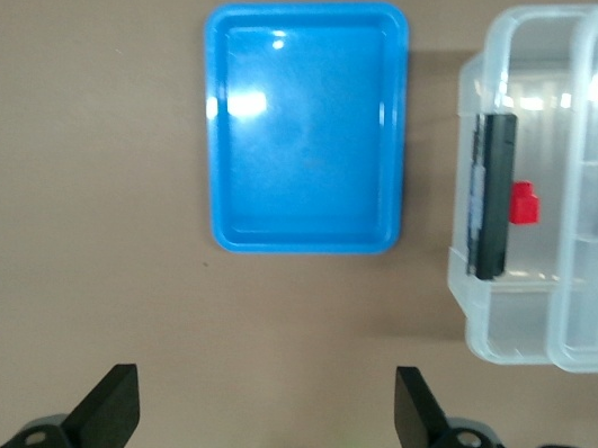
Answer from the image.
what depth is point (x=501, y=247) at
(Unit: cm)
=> around 47 cm
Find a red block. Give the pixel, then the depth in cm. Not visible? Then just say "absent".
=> (x=524, y=204), 59 cm
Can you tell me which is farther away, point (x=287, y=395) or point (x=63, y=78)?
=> point (x=287, y=395)
